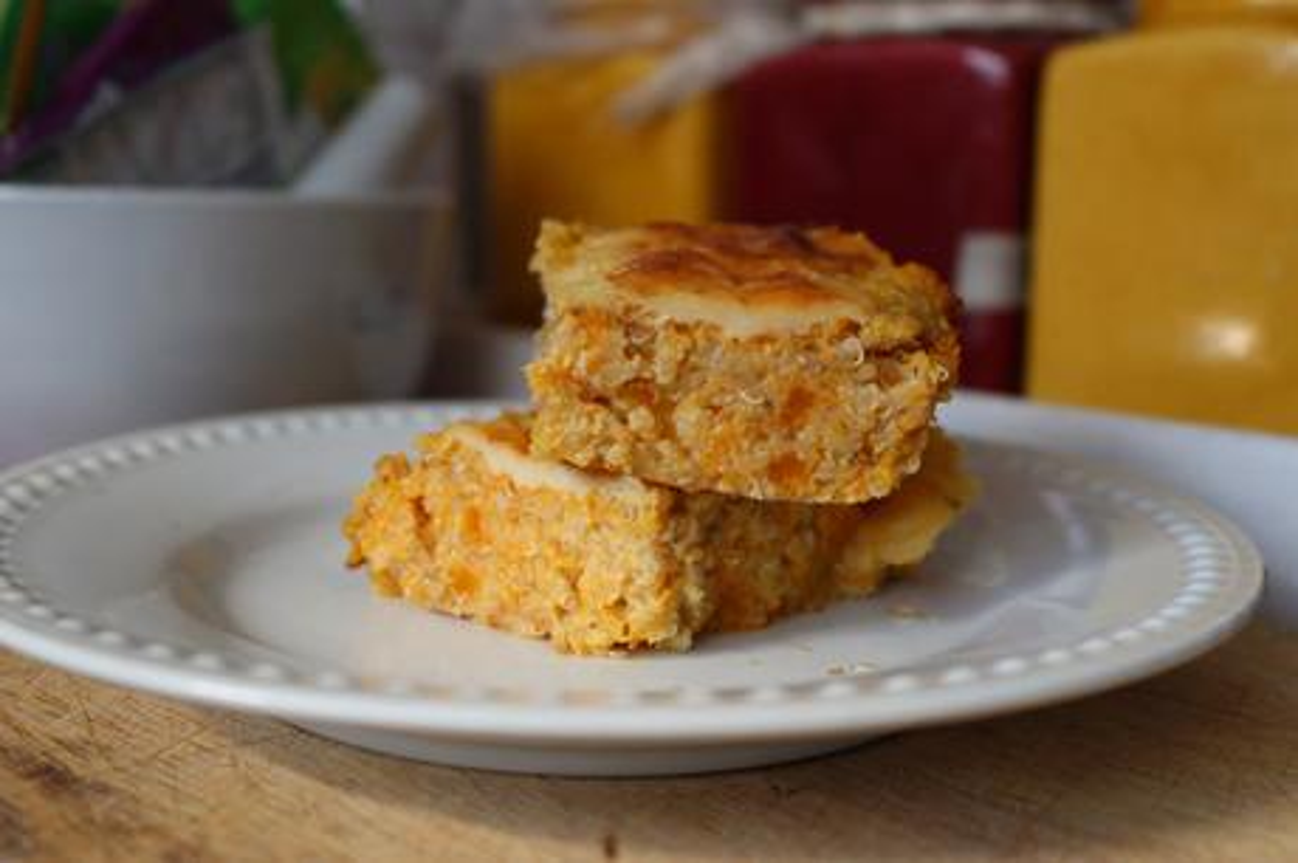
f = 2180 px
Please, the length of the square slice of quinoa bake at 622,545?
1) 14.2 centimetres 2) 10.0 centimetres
2
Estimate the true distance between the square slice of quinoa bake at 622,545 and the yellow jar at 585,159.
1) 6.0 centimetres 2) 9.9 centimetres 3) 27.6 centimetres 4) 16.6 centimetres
3
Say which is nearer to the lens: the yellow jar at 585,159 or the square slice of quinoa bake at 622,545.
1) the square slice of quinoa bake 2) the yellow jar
1
